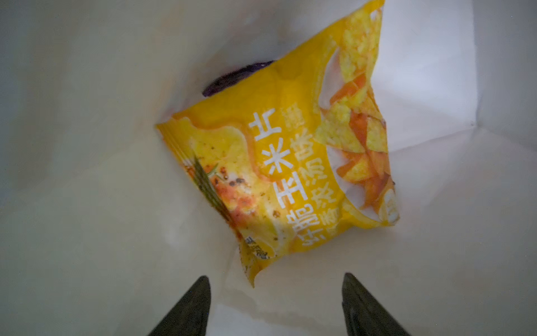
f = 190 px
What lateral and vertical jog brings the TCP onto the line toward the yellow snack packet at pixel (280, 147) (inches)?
Right 0.2 inches / up 2.0 inches
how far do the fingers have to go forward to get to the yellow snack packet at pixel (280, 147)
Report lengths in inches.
1.7 inches
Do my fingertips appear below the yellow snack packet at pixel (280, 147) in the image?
Yes
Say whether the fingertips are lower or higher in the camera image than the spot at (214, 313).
Higher
